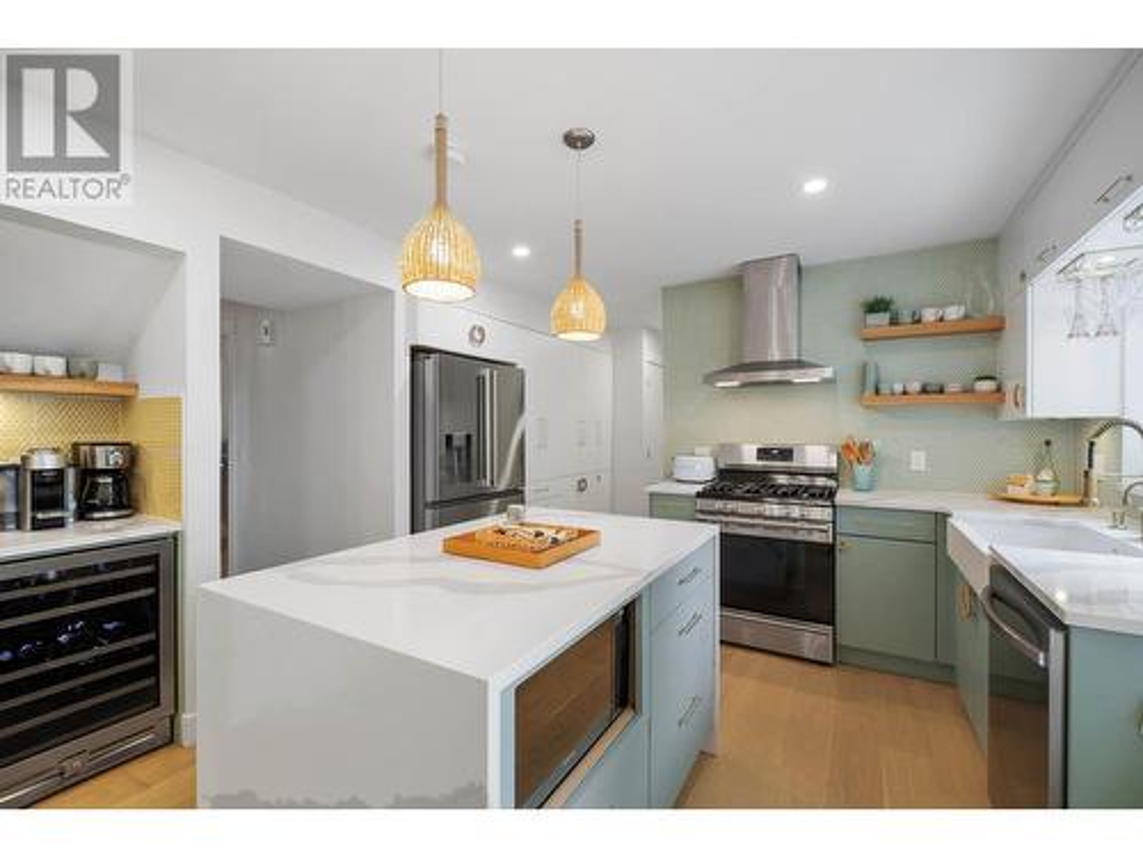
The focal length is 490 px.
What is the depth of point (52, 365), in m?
2.016
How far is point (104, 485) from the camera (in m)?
2.076
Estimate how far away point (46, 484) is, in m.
1.906
